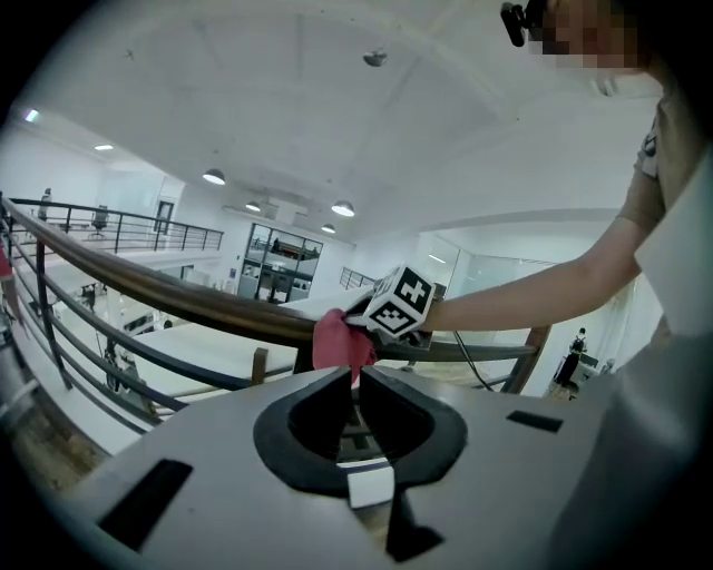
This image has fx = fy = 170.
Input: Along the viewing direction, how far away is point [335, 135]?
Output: about 113 in
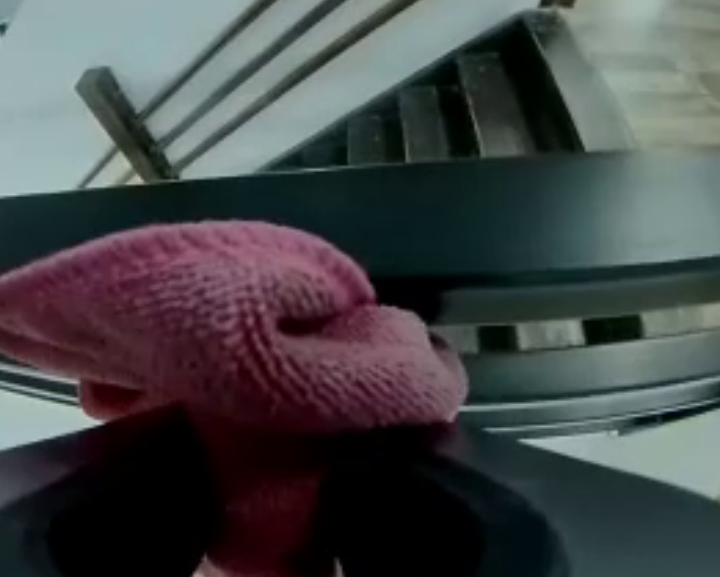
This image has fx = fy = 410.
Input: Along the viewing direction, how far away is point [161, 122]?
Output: about 78 in
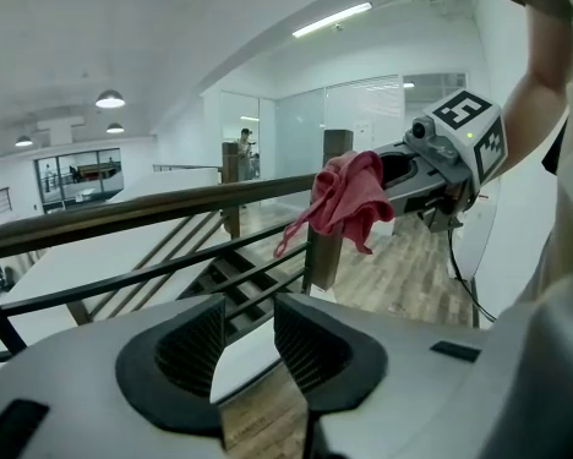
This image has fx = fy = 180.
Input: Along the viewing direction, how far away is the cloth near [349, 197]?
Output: about 6 in
